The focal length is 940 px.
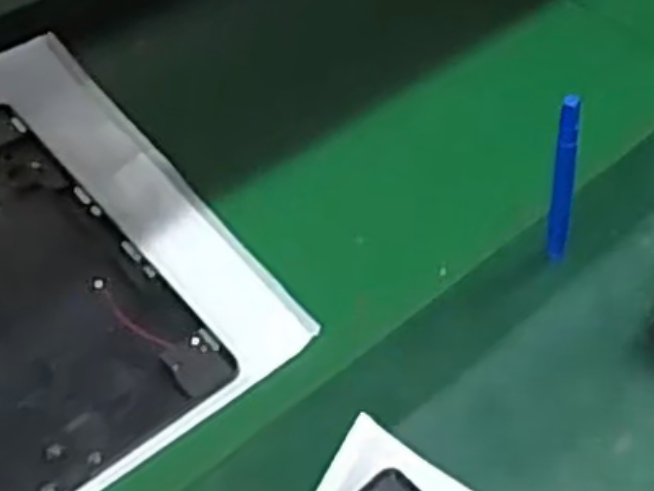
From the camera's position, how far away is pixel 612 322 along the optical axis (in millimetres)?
438

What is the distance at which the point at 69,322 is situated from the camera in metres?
0.485

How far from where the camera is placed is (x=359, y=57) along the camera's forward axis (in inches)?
30.16

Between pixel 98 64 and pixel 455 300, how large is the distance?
0.312 meters

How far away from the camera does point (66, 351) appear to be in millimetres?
475

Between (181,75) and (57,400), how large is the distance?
28.3 centimetres

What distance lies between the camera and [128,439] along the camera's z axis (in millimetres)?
441

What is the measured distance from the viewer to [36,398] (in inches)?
18.15

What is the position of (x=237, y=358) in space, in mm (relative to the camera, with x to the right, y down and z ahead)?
(-36, 50, 457)

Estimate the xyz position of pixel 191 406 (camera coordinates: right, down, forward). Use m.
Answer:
(-0.054, 0.069, 0.445)

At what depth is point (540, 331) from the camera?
444mm

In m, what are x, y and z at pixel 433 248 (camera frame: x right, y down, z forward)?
(0.056, 0.001, 0.482)

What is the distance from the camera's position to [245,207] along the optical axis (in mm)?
515

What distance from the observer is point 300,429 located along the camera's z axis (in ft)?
1.394
